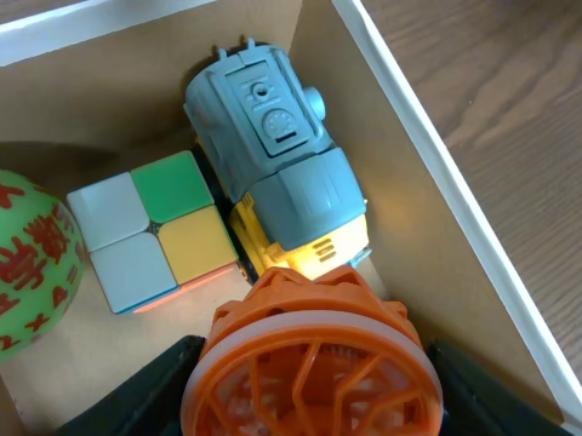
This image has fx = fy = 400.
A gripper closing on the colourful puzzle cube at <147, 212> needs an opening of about 5 cm.
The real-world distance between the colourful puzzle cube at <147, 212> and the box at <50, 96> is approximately 5 cm.
